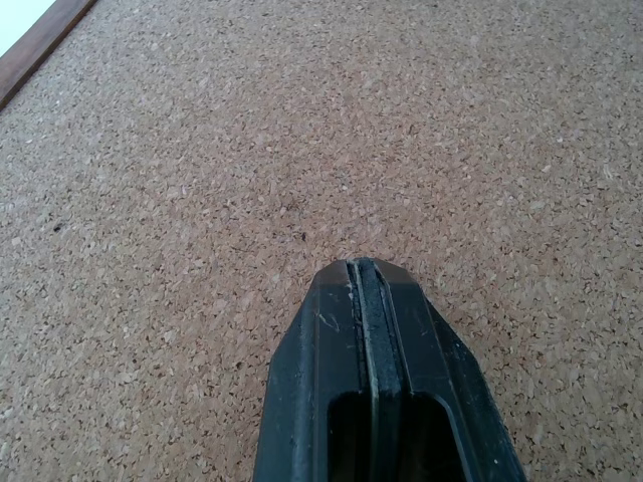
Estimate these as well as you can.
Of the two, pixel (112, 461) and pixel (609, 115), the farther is pixel (609, 115).
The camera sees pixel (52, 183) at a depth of 0.136 m.
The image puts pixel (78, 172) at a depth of 0.137 m.
